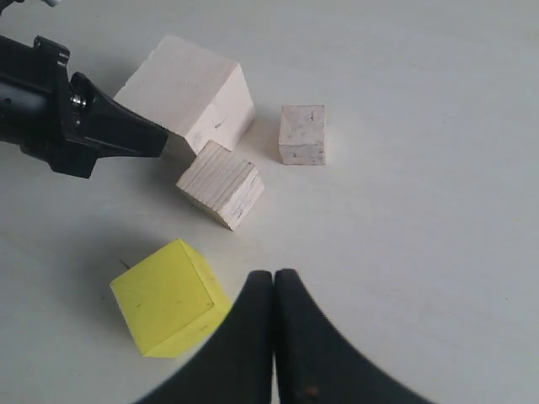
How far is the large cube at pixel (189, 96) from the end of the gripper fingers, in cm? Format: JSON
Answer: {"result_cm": 25.1}
